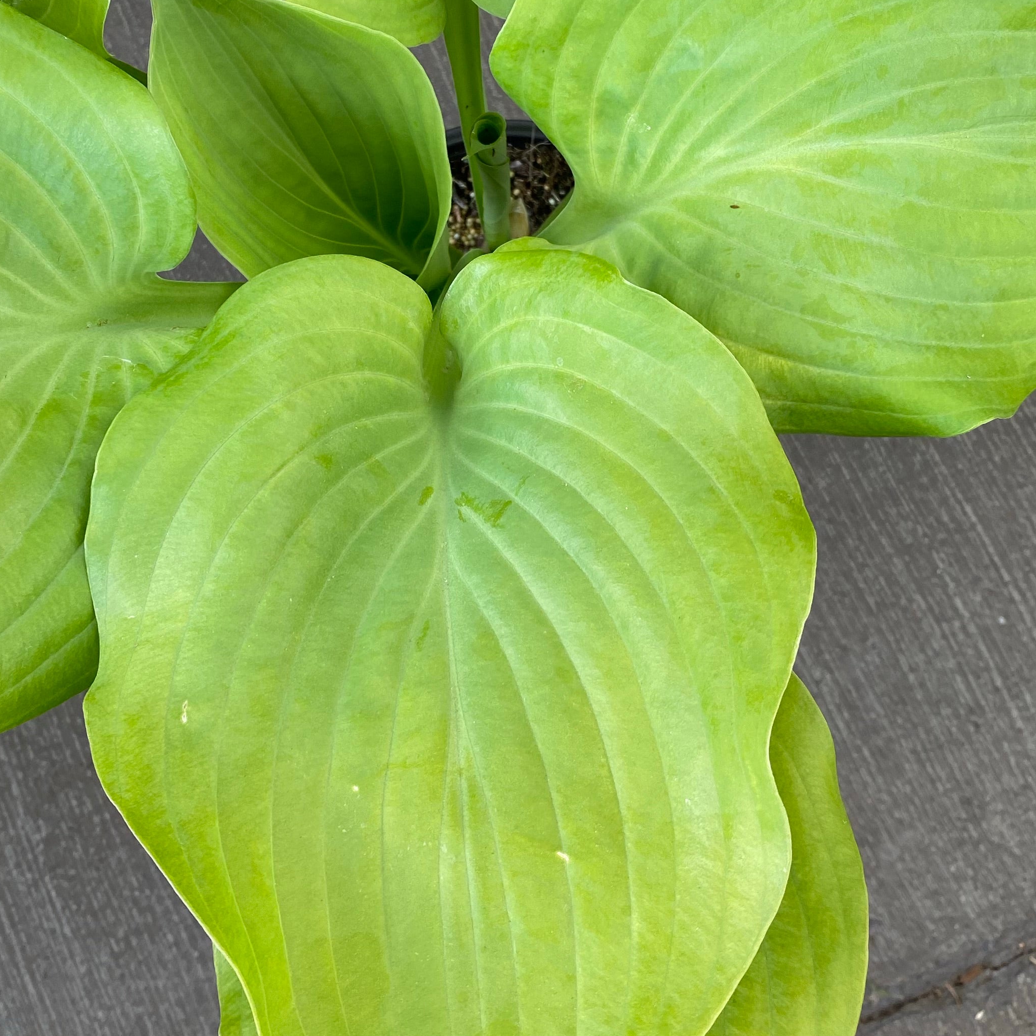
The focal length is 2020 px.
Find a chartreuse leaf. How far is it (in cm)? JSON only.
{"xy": [296, 126], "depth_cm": 54.3}
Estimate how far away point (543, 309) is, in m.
0.481
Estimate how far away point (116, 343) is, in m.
0.508
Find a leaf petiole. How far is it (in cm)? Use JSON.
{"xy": [491, 176], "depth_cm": 59.9}
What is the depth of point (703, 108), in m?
0.502
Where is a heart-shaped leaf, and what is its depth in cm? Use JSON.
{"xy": [461, 714], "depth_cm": 46.3}
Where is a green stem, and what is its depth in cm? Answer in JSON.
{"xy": [465, 54], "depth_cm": 60.5}
